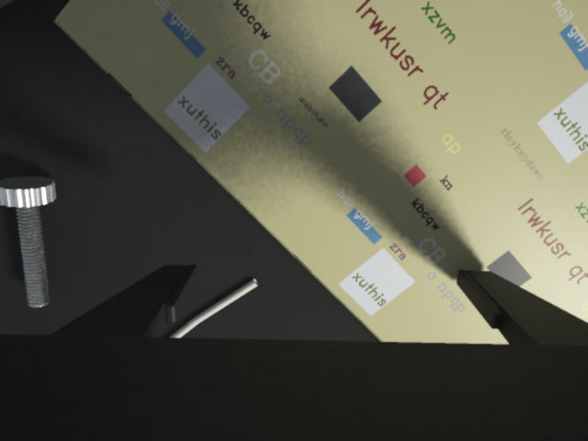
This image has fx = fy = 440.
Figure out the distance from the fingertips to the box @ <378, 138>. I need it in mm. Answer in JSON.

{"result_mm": 44}

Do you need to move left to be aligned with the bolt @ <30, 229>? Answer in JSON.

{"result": true}

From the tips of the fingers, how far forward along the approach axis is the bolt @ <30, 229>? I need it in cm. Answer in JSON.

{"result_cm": 3.0}

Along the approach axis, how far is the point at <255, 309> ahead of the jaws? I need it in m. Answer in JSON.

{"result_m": 0.043}

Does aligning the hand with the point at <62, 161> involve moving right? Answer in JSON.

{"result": false}

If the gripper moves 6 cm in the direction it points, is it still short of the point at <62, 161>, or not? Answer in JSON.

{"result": false}

